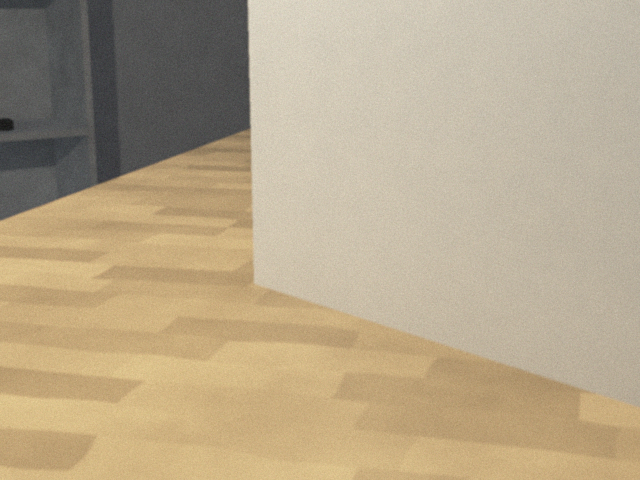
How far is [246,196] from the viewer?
0.603 metres

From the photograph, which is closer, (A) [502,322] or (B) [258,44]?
(A) [502,322]

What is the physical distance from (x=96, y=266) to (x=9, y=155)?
1.929m

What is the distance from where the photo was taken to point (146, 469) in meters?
0.250

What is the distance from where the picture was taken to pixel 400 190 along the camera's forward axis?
0.344 metres

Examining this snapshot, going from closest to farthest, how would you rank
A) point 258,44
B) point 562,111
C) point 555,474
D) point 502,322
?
point 555,474, point 562,111, point 502,322, point 258,44

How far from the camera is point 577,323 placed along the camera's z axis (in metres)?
0.298

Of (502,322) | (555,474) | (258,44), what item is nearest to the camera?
(555,474)

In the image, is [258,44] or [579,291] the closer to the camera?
[579,291]

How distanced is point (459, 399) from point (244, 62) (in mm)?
2573

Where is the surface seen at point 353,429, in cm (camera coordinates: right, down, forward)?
(0.9, 5.1, 27.3)

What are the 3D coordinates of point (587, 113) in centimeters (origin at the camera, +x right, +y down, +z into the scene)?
(7.6, -3.6, 28.4)

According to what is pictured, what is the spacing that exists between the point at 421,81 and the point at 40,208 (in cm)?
31.0

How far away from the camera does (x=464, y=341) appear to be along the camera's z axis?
0.333 metres

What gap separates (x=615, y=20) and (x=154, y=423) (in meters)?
0.167

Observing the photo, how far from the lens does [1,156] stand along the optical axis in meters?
2.257

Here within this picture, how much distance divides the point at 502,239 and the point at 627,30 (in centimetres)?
7.6

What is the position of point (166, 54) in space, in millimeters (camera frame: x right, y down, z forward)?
(-407, -492, 2669)

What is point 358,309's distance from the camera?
1.213 ft

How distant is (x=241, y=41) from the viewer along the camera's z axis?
2.779 metres

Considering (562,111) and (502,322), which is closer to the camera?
(562,111)

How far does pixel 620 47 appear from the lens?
273 mm

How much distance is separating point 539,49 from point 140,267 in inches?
8.55
